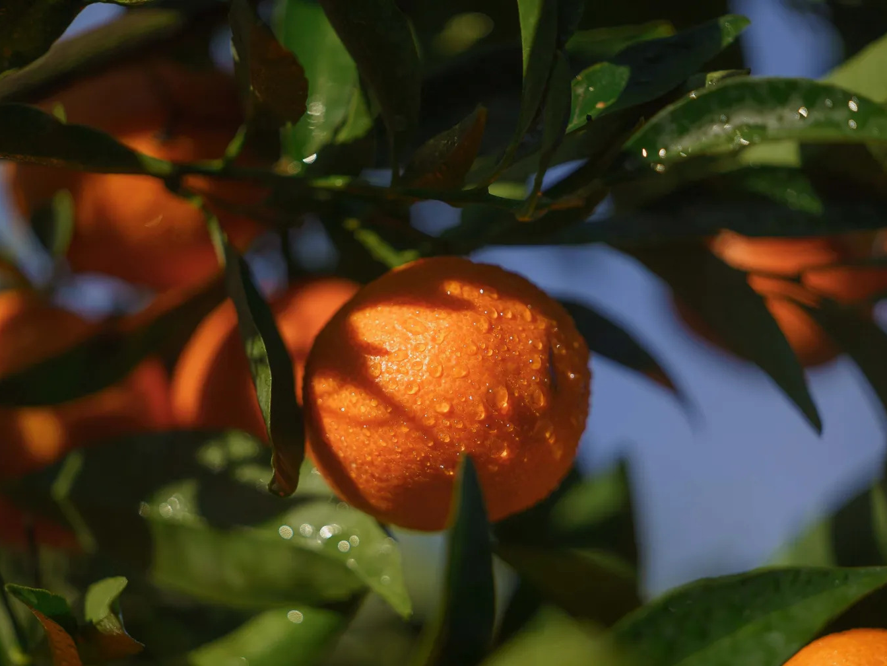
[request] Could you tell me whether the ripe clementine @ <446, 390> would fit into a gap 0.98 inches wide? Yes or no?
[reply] no
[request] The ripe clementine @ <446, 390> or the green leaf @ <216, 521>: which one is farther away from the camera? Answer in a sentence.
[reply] Comparing how far the ripe clementine @ <446, 390> and the green leaf @ <216, 521> are from the camera, the farther is the green leaf.
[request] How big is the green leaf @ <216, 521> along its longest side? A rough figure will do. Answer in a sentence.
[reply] The maximum extent of the green leaf @ <216, 521> is roughly 4 inches.
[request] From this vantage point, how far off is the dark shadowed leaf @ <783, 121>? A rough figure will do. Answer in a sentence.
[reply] In camera coordinates, the dark shadowed leaf @ <783, 121> has a depth of 12 inches.
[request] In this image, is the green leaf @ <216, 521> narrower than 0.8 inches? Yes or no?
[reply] no
